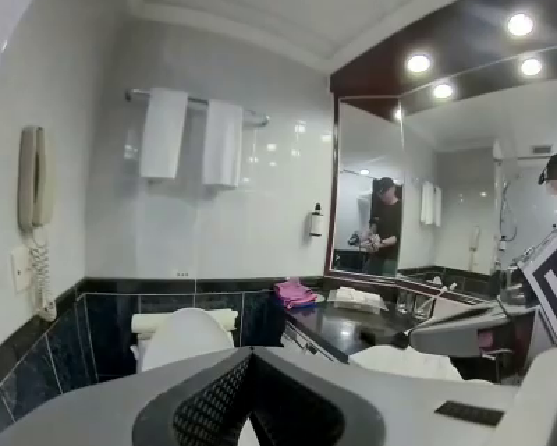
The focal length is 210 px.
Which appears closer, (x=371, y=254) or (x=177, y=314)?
(x=177, y=314)

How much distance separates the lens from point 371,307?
2.902ft

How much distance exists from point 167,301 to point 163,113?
0.76m

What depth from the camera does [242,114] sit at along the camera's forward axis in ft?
2.99

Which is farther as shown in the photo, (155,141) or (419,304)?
(419,304)

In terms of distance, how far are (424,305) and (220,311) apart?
93.8 cm

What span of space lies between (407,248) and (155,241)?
1.24 m

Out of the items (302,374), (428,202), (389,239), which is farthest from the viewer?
(428,202)

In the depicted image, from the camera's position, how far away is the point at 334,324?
75.3 cm

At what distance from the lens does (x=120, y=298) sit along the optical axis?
2.213 feet

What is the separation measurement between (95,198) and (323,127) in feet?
3.84

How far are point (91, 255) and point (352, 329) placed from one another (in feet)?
3.43

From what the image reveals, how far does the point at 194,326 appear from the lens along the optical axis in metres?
0.65

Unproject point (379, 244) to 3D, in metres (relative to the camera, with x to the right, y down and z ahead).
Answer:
(0.555, 0.112, 1.110)

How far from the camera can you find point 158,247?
0.75 meters

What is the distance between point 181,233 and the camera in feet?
2.63

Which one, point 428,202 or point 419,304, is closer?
point 419,304

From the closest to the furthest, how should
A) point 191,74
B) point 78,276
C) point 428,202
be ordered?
point 78,276, point 191,74, point 428,202

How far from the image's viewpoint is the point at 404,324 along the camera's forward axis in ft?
2.50

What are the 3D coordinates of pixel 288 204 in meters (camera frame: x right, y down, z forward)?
(0.052, -0.094, 1.046)

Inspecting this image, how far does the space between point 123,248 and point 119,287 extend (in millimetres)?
163

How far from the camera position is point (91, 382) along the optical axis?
1.676 ft

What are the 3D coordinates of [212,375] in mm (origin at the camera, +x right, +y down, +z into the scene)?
(-26, 62, 70)
